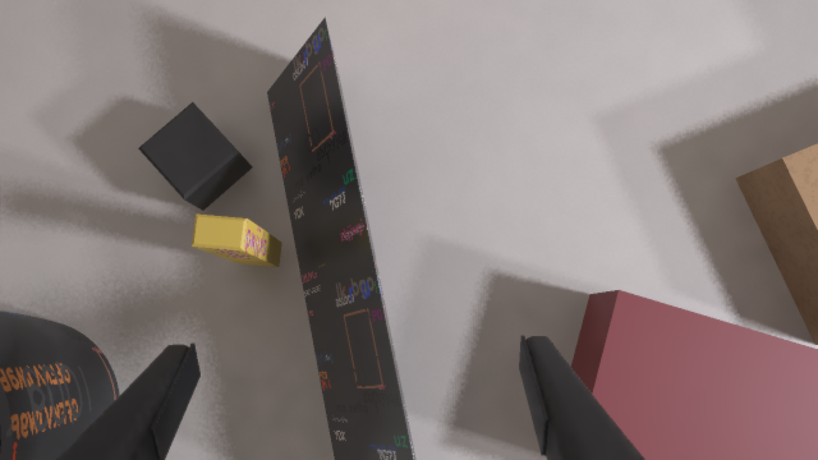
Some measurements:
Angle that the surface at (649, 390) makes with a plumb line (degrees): 90
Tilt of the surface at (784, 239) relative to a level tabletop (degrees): 90
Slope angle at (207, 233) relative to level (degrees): 0
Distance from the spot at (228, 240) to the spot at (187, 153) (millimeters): 52
